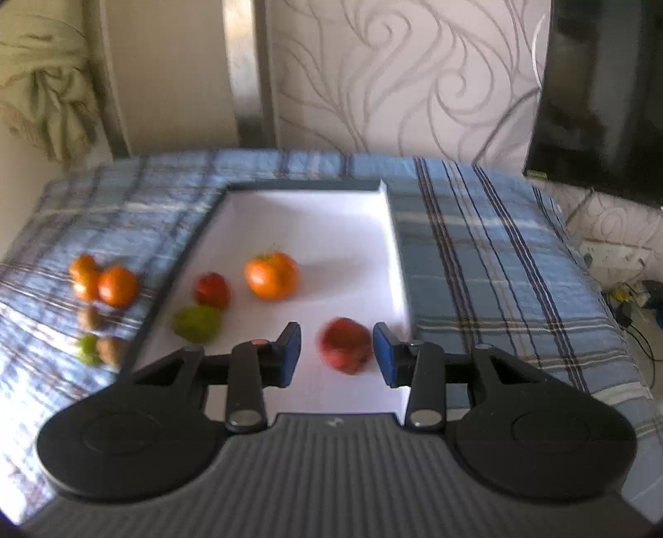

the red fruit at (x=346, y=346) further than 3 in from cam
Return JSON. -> {"result": true}
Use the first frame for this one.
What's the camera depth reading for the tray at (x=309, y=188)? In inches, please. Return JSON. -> {"result_in": 12.4}
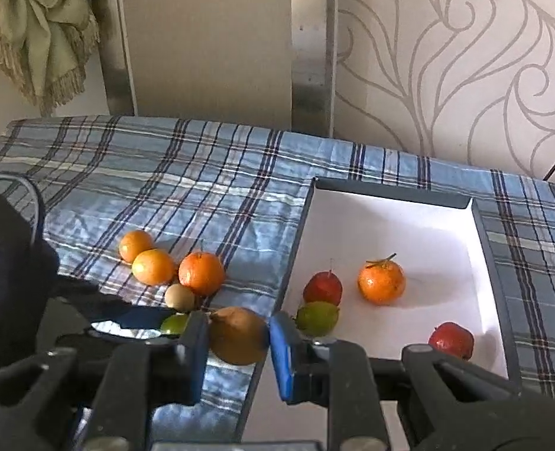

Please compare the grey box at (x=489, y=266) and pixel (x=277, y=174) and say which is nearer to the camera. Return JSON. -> {"result": "grey box at (x=489, y=266)"}
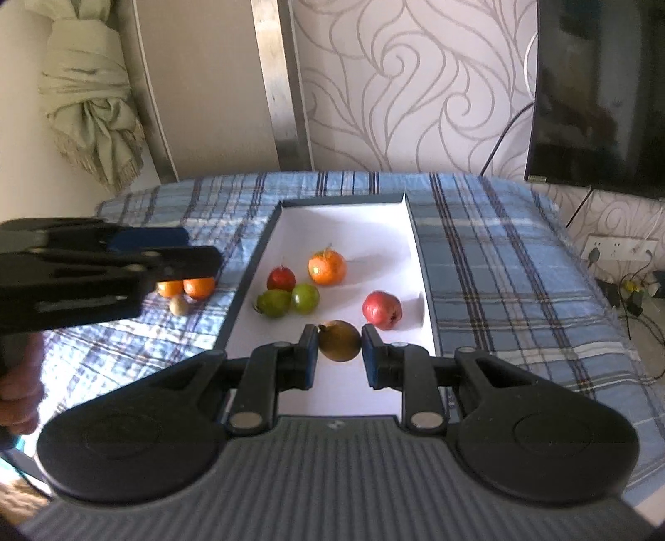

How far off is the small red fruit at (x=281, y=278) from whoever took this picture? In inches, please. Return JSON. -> {"result_in": 12.1}
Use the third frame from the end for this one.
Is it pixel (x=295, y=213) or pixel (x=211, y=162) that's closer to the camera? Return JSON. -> {"result": "pixel (x=295, y=213)"}
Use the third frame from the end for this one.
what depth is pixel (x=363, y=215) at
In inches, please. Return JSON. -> {"result_in": 12.2}
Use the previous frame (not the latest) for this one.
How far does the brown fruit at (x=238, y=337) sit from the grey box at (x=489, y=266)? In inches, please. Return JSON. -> {"result_in": 11.6}
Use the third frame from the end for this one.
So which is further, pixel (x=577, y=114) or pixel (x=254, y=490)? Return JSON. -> {"result": "pixel (x=577, y=114)"}
